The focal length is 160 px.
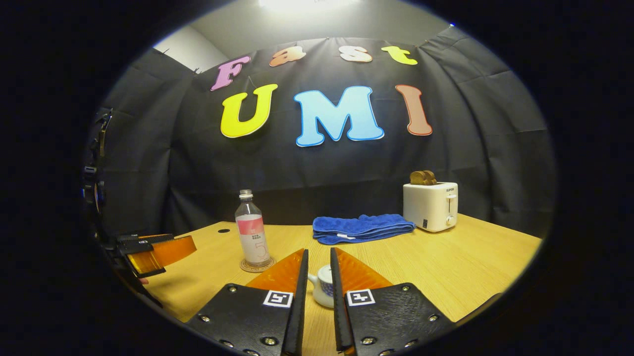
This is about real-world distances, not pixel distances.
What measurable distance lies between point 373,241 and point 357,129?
540 mm

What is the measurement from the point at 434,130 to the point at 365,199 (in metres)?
0.577

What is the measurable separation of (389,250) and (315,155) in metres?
0.524

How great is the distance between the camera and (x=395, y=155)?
656mm

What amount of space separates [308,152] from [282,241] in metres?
0.440

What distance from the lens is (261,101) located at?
0.703 metres

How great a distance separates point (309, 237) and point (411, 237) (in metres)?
0.354

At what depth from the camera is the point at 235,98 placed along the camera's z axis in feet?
2.326

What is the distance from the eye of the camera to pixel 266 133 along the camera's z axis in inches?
28.22

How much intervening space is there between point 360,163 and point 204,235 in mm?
800

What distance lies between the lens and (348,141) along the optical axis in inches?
26.67

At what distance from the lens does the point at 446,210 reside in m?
0.364

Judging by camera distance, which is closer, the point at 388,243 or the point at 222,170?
the point at 388,243

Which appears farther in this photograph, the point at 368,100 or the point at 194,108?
the point at 194,108

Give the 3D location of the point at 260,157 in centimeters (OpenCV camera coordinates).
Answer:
(-27.4, -13.7, 71.7)

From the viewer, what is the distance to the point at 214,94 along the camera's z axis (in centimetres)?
72.3

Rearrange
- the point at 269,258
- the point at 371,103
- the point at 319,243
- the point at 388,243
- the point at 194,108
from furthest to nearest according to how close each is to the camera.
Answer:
1. the point at 194,108
2. the point at 371,103
3. the point at 319,243
4. the point at 388,243
5. the point at 269,258

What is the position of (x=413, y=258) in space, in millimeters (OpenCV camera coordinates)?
(226, 202, 281)

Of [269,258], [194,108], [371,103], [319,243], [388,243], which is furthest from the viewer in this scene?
[194,108]

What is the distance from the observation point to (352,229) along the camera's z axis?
0.520 m

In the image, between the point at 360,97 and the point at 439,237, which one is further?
the point at 360,97

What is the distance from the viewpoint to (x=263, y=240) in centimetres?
33.0

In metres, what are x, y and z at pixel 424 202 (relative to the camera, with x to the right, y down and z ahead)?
(0.355, 0.075, 0.434)
